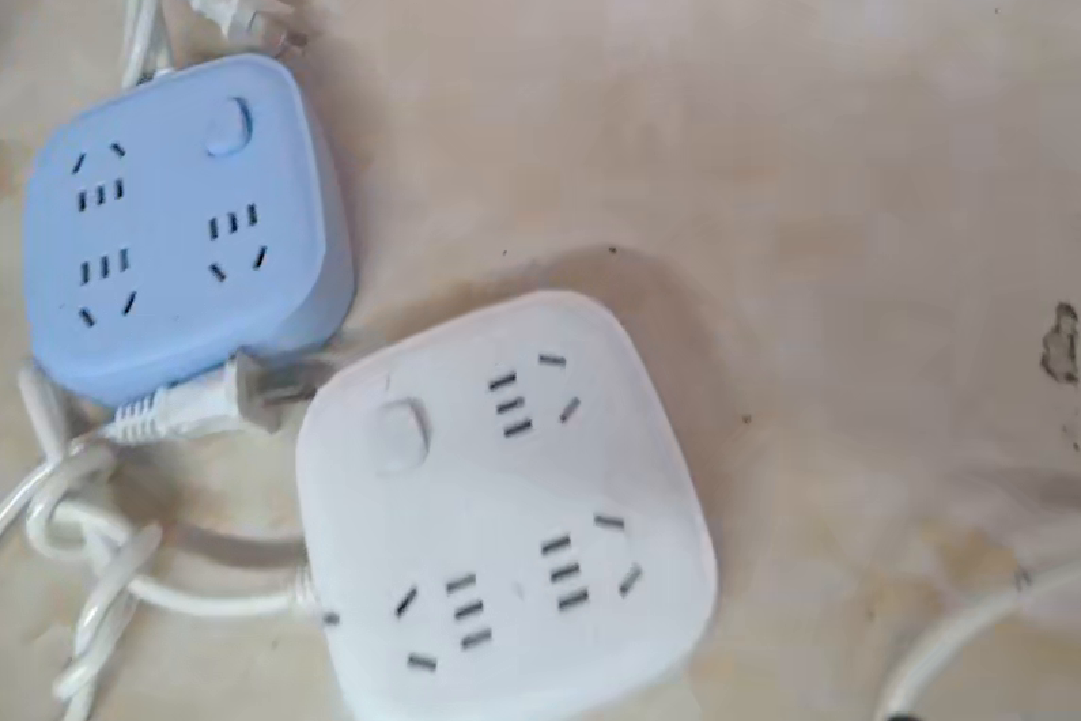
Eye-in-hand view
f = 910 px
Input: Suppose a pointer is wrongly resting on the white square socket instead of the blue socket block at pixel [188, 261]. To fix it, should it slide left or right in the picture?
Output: left
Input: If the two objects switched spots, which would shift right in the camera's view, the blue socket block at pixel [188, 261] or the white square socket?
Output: the blue socket block
